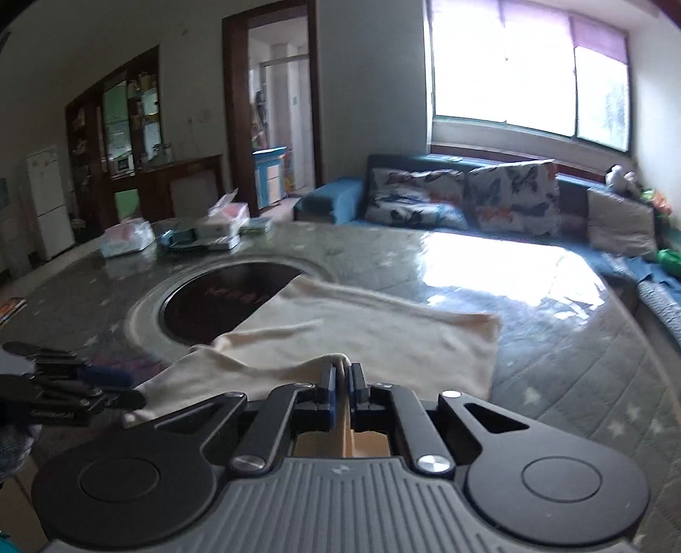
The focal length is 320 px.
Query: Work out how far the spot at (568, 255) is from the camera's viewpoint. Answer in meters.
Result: 0.53
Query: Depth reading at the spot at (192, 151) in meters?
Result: 2.44
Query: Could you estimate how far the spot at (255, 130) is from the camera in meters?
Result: 3.48
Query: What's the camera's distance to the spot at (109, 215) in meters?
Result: 3.25
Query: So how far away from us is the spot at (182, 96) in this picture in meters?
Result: 2.20
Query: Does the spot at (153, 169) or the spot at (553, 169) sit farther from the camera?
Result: spot at (153, 169)
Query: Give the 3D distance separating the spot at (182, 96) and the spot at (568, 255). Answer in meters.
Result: 3.08
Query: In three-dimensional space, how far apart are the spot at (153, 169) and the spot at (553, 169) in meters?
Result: 3.02
